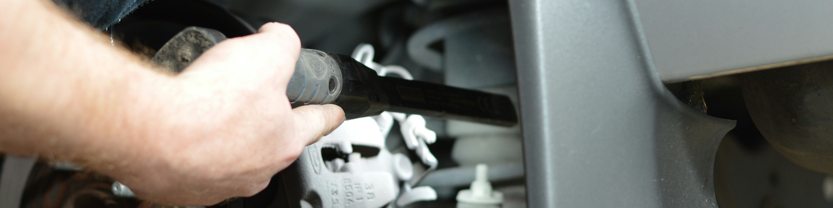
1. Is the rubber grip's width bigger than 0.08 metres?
No
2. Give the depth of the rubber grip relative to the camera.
0.372 metres
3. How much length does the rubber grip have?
0.125 metres
